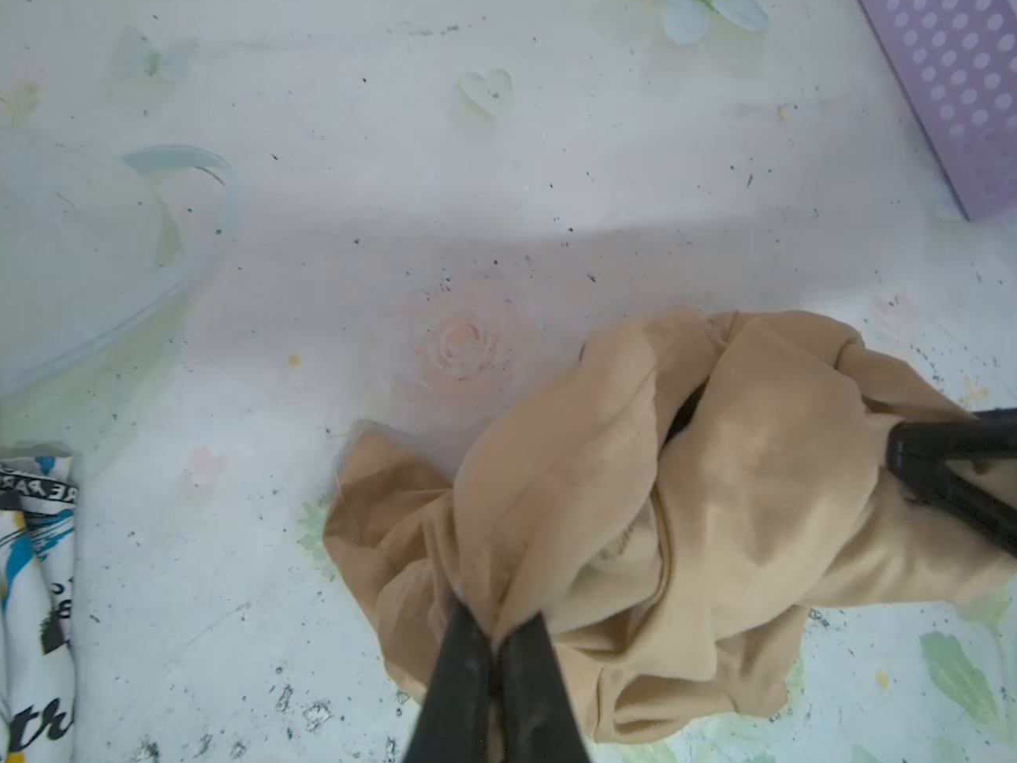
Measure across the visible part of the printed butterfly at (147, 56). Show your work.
Actual size ≈ 4.2 cm
Edge pixels: (115, 49), (189, 65)
Apparent size = sqrt((189 - 115)^2 + (65 - 49)^2) = 76 px
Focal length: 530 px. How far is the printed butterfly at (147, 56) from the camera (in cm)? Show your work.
Depth = focal length * actual size / apparent size = 530 * 4.2 / 76 = 29.3 cm
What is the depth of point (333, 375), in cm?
27.7
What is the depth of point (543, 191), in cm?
32.7
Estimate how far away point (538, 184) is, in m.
0.327
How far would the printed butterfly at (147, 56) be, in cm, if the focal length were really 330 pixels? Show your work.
Depth = focal length * actual size / apparent size = 330 * 4.2 / 76 = 18.2 cm
